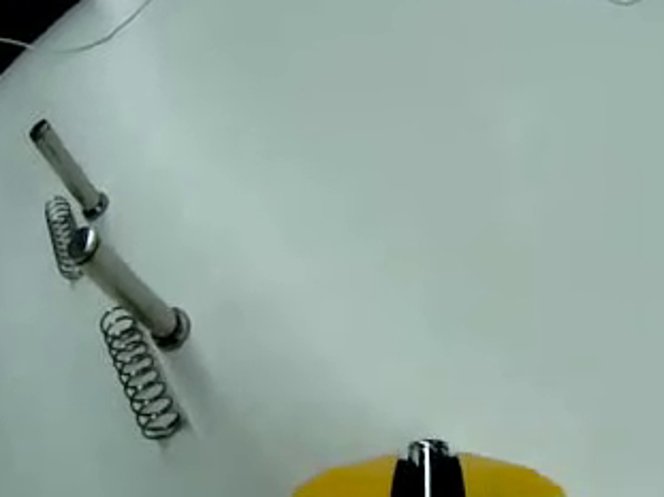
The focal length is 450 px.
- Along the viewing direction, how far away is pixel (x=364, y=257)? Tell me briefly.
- I'd estimate 6.4 in.
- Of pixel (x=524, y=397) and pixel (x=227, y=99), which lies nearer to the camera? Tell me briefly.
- Pixel (x=524, y=397) is nearer the lens.
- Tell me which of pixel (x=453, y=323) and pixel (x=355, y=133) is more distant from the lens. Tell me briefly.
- It's pixel (x=355, y=133).
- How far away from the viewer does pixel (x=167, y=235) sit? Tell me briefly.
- It's roughly 7.5 in from the lens.
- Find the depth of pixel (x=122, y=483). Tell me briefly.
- Around 5.2 in.
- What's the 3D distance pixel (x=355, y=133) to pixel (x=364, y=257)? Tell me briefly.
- Roughly 2.7 in.
